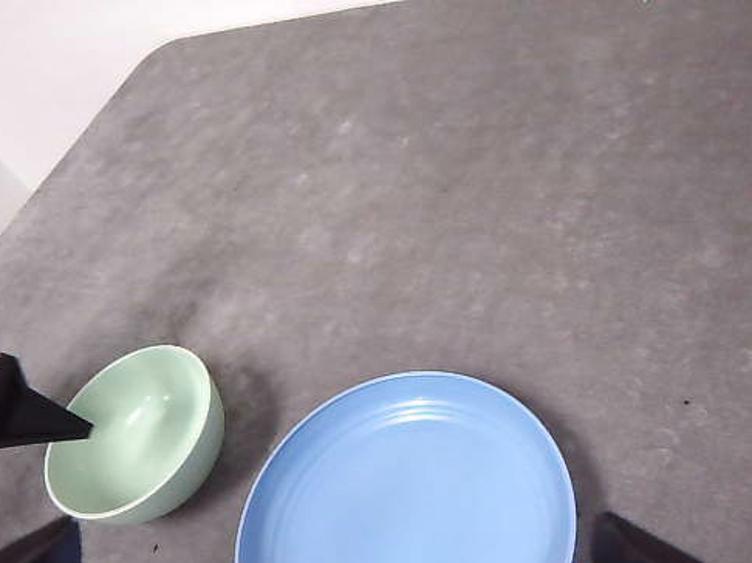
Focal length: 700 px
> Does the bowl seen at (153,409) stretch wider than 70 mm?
yes
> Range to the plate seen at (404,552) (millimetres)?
400 mm
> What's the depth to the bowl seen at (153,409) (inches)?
21.8 in
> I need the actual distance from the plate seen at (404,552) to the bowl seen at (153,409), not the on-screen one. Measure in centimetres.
25.1 cm
